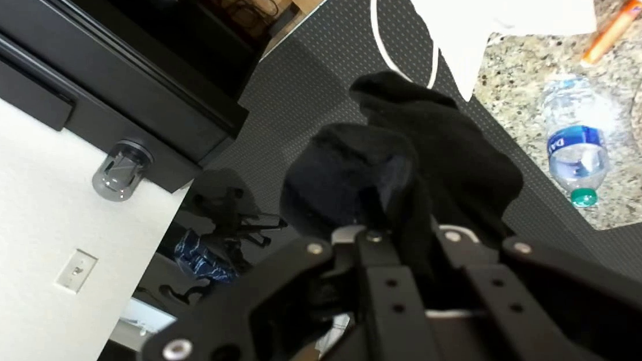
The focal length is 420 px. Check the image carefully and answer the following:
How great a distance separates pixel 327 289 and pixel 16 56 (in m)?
1.333

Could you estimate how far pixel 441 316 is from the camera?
97mm

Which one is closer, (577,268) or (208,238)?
(577,268)

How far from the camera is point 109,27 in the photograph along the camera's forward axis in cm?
109.2

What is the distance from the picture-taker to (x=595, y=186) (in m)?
0.498

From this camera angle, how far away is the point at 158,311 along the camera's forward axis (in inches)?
124.22

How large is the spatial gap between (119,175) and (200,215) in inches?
78.98

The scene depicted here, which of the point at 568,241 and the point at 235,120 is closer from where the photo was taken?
the point at 235,120

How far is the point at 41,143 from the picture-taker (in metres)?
1.273

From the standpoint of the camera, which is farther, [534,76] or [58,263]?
[58,263]

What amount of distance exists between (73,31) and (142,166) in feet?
1.405

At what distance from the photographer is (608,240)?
2071 mm

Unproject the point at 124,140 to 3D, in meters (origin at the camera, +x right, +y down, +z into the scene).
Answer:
(-0.608, -0.123, 1.302)

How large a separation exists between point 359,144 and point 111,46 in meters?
1.155

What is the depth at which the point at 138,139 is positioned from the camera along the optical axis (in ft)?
4.209

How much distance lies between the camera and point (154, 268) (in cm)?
294.6

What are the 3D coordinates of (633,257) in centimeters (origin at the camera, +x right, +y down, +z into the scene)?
(156.0, 38.6, 212.3)
